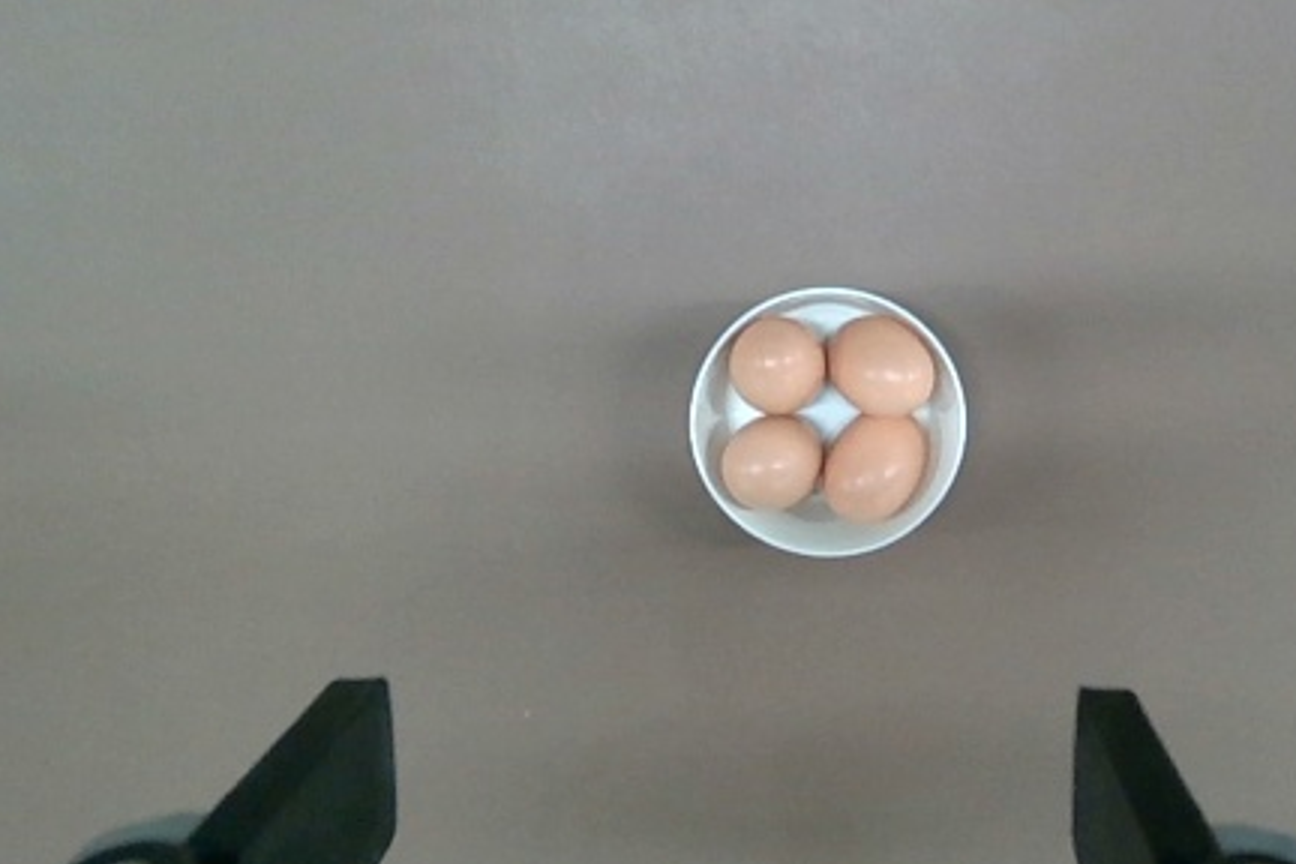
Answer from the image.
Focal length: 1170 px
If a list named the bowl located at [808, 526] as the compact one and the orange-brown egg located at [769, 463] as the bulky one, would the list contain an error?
Yes
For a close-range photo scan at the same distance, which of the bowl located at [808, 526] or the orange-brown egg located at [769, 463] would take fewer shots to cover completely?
The orange-brown egg
